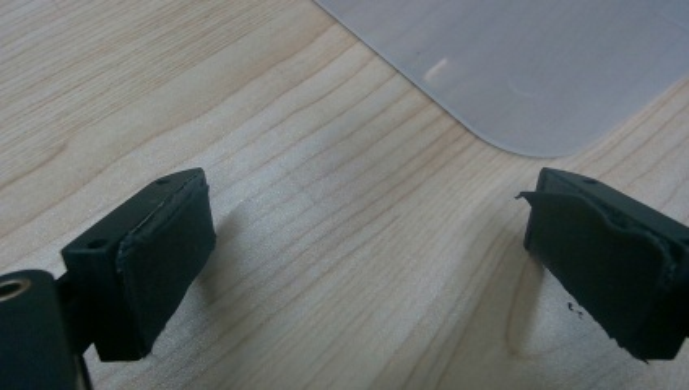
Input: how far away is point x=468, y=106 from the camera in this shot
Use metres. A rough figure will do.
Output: Roughly 0.12 metres from the viewpoint.
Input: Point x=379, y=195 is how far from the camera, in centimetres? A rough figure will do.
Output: It's 10 centimetres away.
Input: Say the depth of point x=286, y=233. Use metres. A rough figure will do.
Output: I'd estimate 0.10 metres.
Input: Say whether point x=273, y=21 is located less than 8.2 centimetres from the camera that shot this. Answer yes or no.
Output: no
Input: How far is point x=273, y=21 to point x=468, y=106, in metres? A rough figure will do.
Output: About 0.08 metres, straight-line.
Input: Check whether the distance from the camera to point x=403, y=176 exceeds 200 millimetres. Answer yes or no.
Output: no
